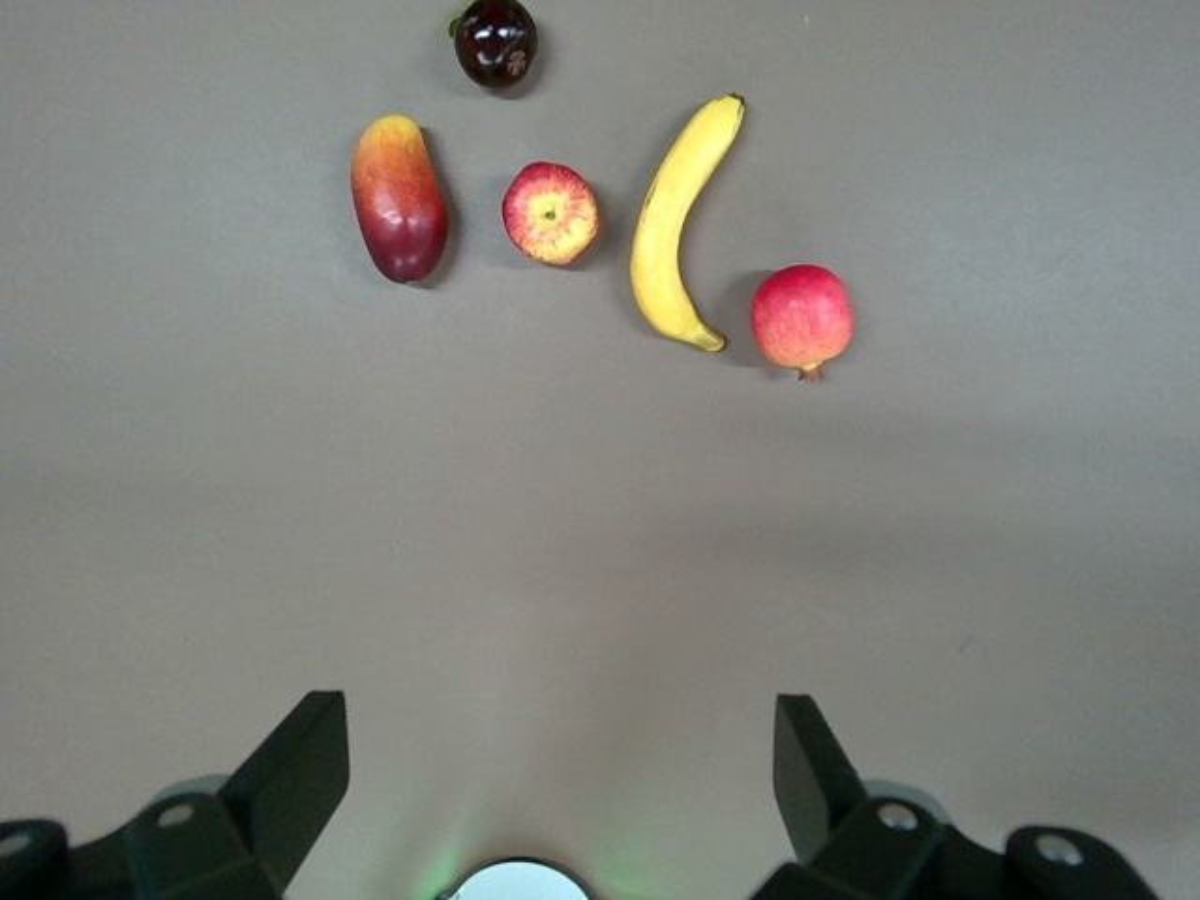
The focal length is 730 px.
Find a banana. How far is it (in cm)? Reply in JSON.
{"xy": [689, 164], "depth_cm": 53.7}
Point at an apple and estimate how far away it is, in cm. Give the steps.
Location: (552, 214)
Endpoints: (510, 185), (592, 240)
Size in pixels = sqrt((592 - 510)^2 + (240 - 185)^2) = 99 px
Real size: about 7.1 cm
Distance = focal length * real size / size in pixels = 730 * 7.1 / 99 = 52.4 cm
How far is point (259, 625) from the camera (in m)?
0.66
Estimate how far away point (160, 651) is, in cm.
67.0
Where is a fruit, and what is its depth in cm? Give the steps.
Location: (394, 179)
Endpoints: (375, 120), (420, 278)
Size in pixels = sqrt((420 - 375)^2 + (278 - 120)^2) = 164 px
Real size: about 11.8 cm
Distance = focal length * real size / size in pixels = 730 * 11.8 / 164 = 52.5 cm
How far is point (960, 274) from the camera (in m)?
0.59
